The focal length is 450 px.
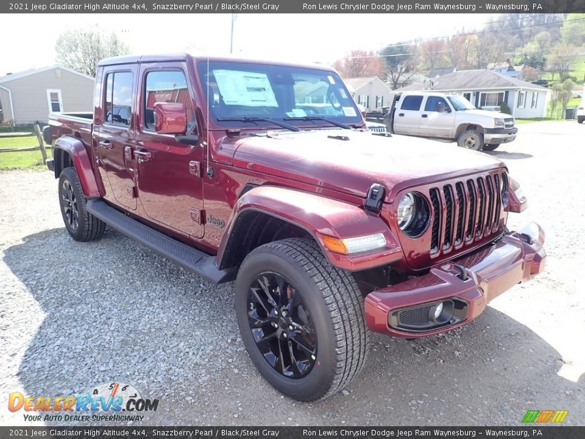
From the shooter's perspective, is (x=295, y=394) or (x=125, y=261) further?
(x=125, y=261)

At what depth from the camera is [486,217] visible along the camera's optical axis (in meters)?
2.94

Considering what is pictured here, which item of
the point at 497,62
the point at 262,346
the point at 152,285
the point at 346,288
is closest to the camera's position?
the point at 346,288

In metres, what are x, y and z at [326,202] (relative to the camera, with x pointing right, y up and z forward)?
(0.19, 0.10, 2.49)

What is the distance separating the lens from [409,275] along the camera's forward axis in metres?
2.56

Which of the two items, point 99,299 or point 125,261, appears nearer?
point 99,299

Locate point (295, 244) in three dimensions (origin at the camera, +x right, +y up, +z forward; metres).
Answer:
(0.02, -0.14, 2.54)

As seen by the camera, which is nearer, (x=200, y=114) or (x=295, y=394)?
(x=295, y=394)

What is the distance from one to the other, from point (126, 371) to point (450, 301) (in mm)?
2070

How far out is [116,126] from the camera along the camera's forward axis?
14.1ft

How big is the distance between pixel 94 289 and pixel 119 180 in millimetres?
1071

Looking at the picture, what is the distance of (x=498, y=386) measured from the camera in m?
2.80

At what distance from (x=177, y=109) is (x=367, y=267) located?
5.77ft

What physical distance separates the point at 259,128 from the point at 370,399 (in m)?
2.05

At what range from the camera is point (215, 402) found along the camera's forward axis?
2633 mm

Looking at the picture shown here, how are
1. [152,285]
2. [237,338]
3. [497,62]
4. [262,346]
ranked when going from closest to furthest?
[262,346] < [237,338] < [152,285] < [497,62]

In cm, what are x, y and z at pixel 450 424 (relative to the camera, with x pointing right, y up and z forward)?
(88, -114, 248)

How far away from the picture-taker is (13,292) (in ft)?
13.2

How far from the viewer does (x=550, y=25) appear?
43.3 meters

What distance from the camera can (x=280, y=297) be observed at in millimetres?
2613

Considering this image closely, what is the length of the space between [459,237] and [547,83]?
65.6 meters

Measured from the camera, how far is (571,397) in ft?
8.82

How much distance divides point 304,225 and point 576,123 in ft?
110
